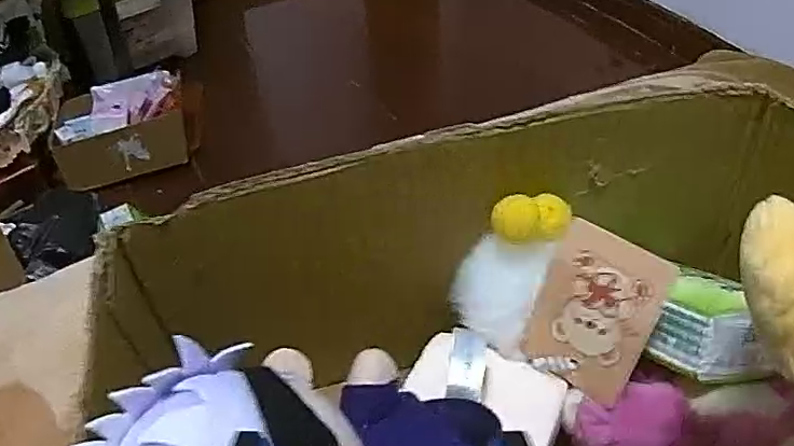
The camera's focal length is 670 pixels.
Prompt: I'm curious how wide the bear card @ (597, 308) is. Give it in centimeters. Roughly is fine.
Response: Side to side, the width of the bear card @ (597, 308) is about 4 centimetres.

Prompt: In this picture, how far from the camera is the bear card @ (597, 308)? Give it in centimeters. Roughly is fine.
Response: The estimated depth of the bear card @ (597, 308) from the camera is 21 centimetres.

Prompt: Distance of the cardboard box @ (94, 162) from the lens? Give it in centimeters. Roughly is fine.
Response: The distance from the camera to the cardboard box @ (94, 162) comes out to 105 centimetres.

